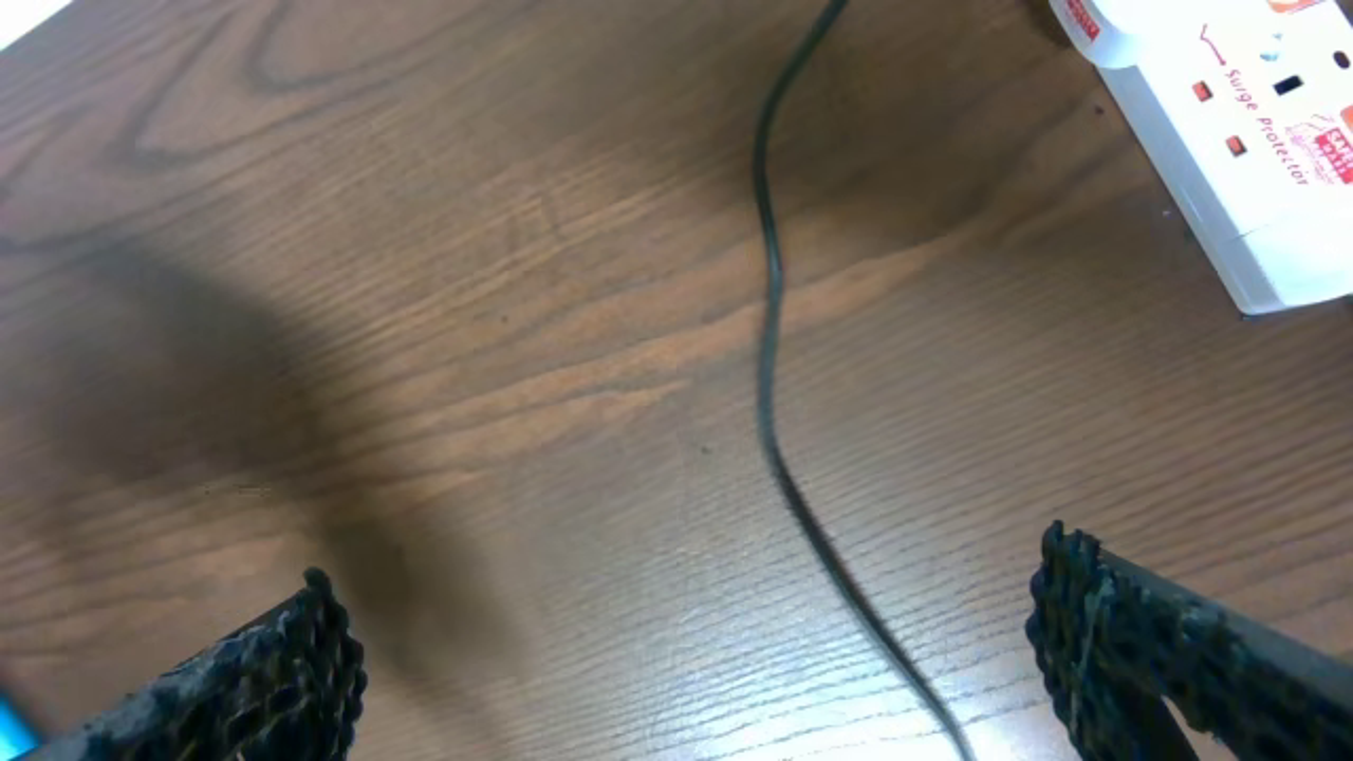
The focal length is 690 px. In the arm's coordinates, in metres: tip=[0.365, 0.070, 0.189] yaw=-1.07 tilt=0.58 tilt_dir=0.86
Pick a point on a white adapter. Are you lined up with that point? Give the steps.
White adapter: at (1222, 70)
Spot straight below the gripper: (781, 514)
Gap right in the picture ≈ 0.157 m
Gap up in the picture ≈ 0.157 m
Picture right, in the arm's axes = (cos(yaw), sin(yaw)) = (cos(-1.07), sin(-1.07)) = (0.480, -0.877)
Picture up, in the arm's axes = (-sin(yaw), cos(yaw)) = (0.877, 0.480)
Move = gap right × picture right + gap up × picture up = 0.157 × (0.480, -0.877) + 0.157 × (0.877, 0.480) = (0.213, -0.062) m
New position = tip + move = (0.365, 0.070) + (0.213, -0.062) = (0.578, 0.008) m
Length of the move = √(0.213² + (-0.062)²) = 0.222 m
Lined up (within 0.02 m)? 0.222 ≥ 0.02, so no
